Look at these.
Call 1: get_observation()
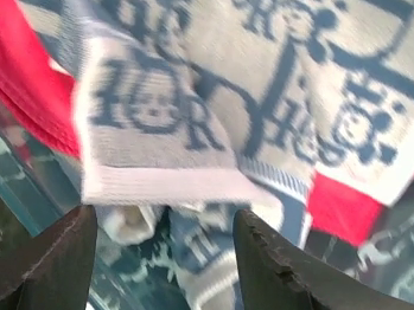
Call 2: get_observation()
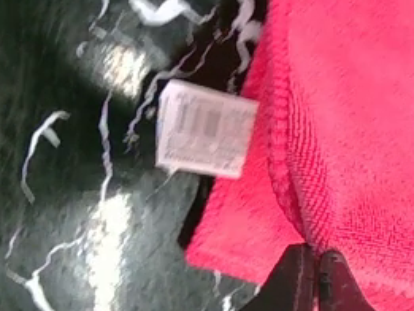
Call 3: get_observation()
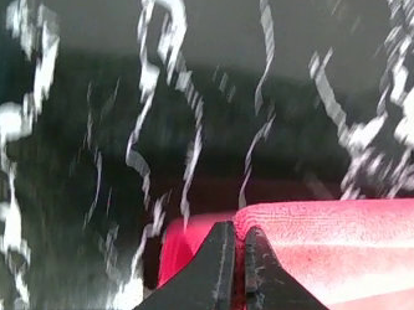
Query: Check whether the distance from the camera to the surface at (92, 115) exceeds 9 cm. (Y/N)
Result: Y
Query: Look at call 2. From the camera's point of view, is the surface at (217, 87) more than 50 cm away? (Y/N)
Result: N
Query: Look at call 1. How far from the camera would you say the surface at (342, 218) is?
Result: 27.8 cm
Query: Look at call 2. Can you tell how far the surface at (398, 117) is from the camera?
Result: 19.1 cm
